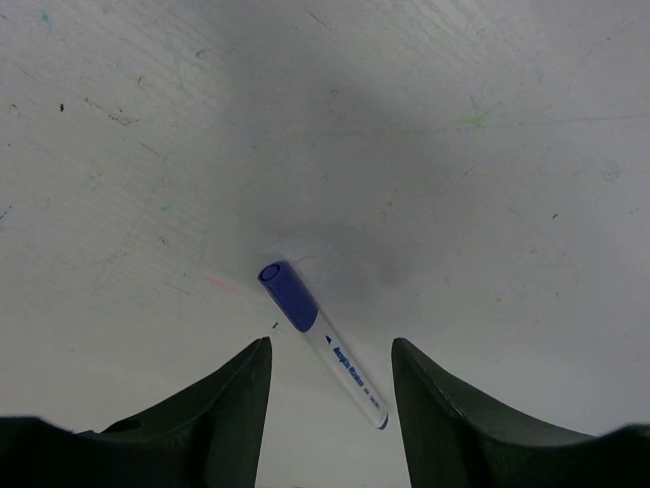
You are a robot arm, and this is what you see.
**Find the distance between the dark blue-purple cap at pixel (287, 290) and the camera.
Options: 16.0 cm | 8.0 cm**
16.0 cm

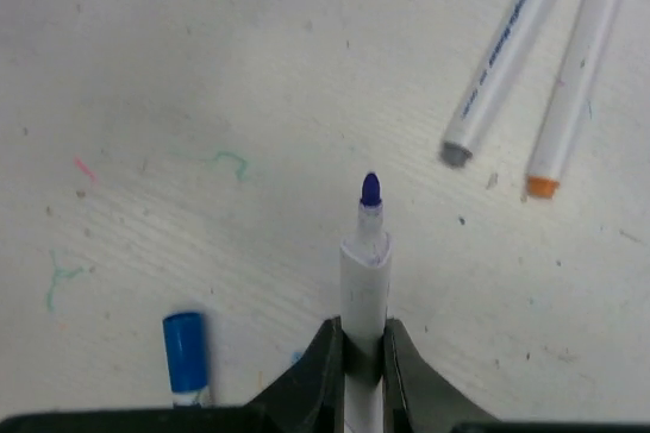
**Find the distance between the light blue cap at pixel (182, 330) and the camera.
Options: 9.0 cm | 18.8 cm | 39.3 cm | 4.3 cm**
18.8 cm

